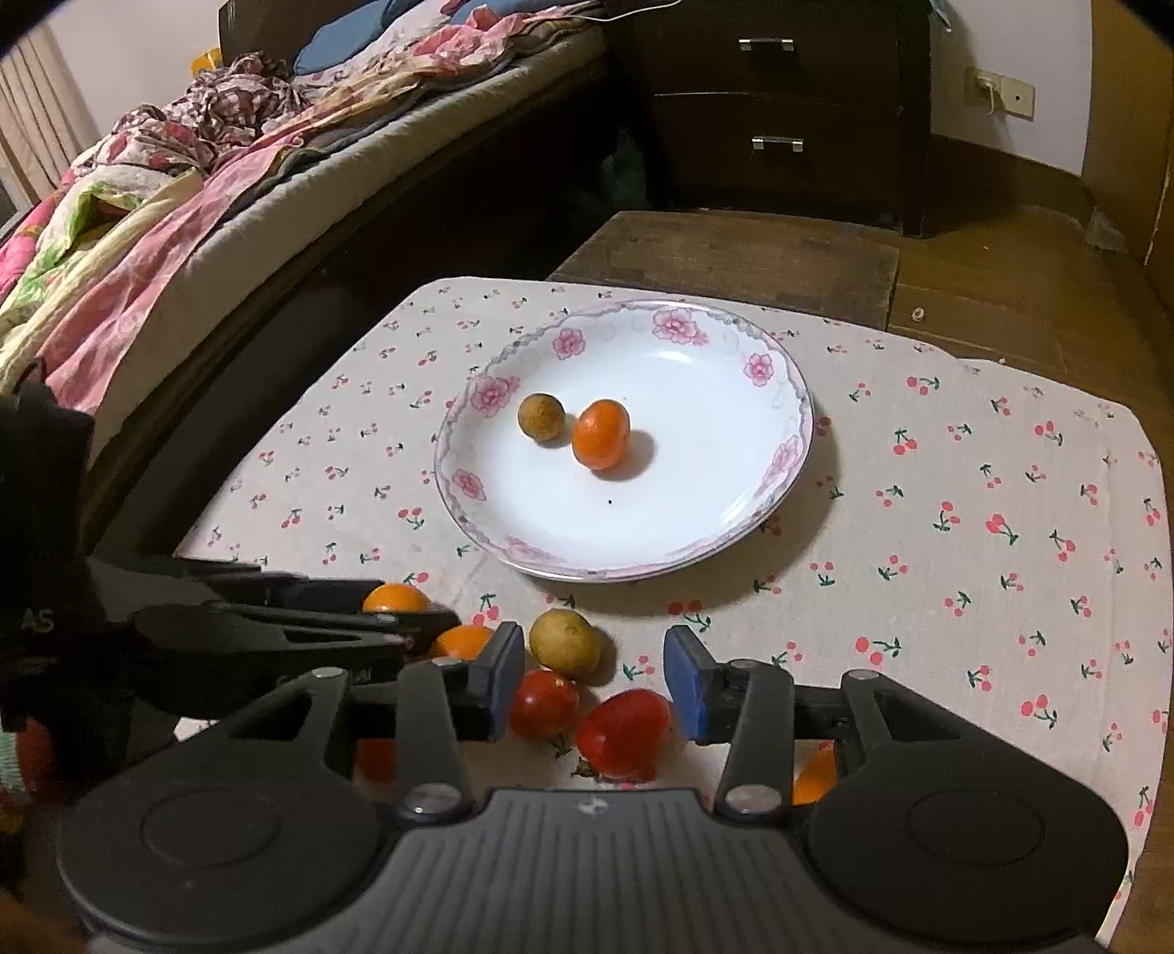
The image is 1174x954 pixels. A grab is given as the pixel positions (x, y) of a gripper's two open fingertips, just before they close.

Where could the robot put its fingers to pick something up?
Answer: [[558, 470], [655, 439]]

